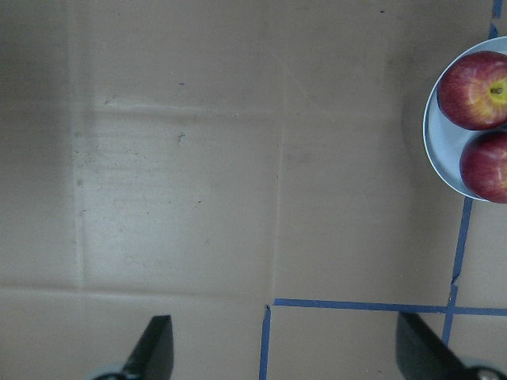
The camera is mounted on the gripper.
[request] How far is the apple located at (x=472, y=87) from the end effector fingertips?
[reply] 321 mm
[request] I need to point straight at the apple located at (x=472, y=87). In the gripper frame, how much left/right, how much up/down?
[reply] right: 197 mm, up: 137 mm
